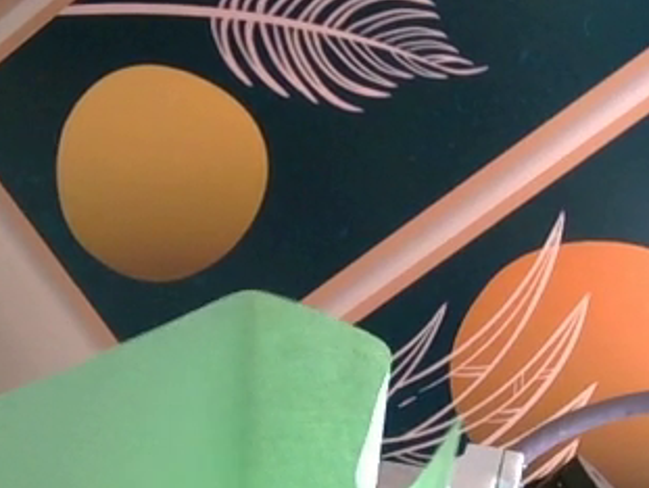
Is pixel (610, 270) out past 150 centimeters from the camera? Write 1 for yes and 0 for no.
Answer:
0
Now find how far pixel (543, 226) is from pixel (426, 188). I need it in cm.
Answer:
9.9 centimeters
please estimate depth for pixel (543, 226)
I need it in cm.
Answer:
Roughly 66.5 centimeters.
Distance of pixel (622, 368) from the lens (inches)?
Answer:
Roughly 26.1 inches from the viewpoint.
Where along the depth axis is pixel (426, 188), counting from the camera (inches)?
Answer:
26.6 inches from the camera.
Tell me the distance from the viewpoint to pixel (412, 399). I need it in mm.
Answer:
Maybe 681 millimeters.
